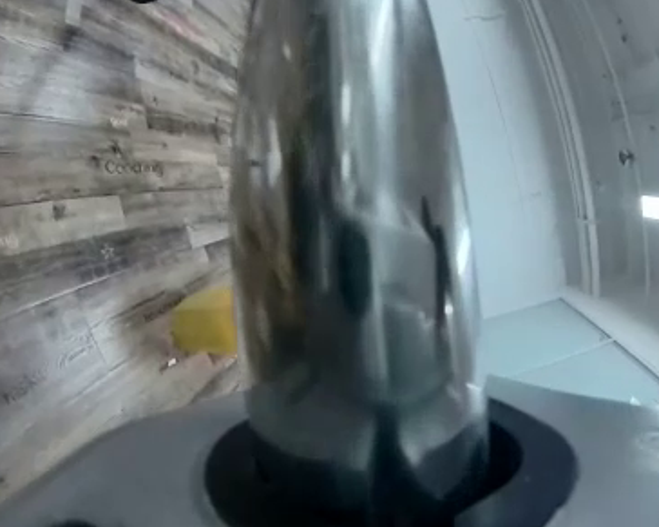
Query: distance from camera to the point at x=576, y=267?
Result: 2.84m.
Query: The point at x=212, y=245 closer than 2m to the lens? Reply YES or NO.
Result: YES.
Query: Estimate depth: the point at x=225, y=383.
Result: 0.88m.
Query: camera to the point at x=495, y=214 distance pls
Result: 2.94m.
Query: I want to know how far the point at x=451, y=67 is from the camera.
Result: 2.57m.
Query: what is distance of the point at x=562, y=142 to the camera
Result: 2.25m.
